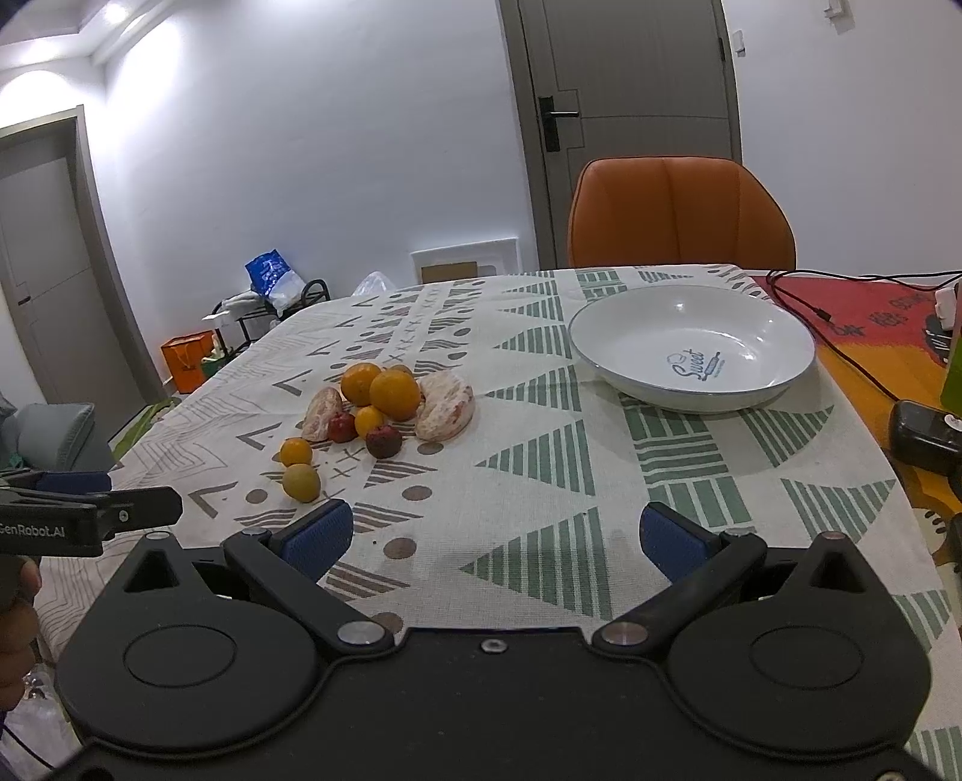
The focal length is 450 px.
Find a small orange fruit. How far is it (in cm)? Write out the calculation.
Location: (355, 383)
Opposite edges: (351, 402), (365, 362)
Size in pixels = √((365 - 351)² + (402 - 362)²) = 42 px
True size ≈ 3.6 cm
Distance = focal length × true size / size in pixels = 450 × 3.6 / 42 = 38.6 cm
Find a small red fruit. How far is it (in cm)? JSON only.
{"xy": [342, 429], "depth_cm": 33.7}
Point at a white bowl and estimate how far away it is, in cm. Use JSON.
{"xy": [686, 348], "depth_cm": 37.6}
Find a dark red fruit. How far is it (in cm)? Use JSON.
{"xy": [382, 440], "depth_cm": 31.0}
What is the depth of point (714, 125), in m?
1.390
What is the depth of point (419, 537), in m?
0.242
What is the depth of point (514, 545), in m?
0.229
